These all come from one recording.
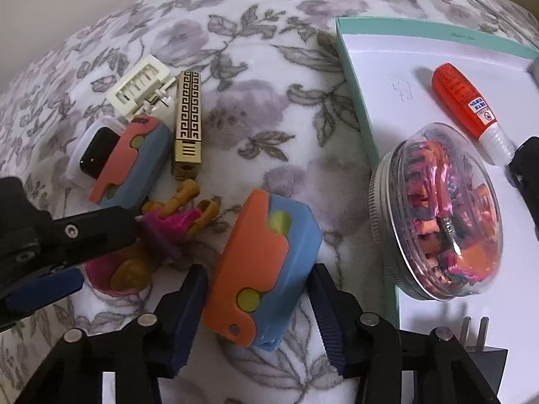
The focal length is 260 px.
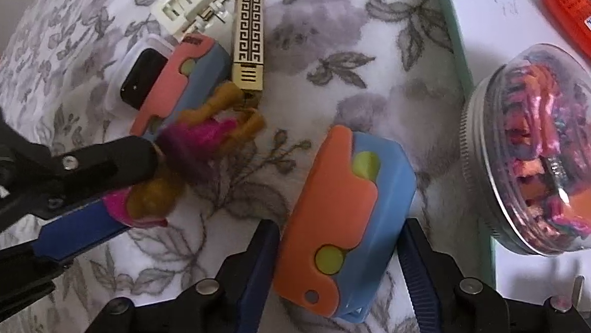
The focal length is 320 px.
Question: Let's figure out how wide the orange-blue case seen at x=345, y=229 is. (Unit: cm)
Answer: 4.0

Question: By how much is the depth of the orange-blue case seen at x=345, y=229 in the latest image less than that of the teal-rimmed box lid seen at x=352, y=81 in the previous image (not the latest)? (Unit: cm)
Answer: 2.2

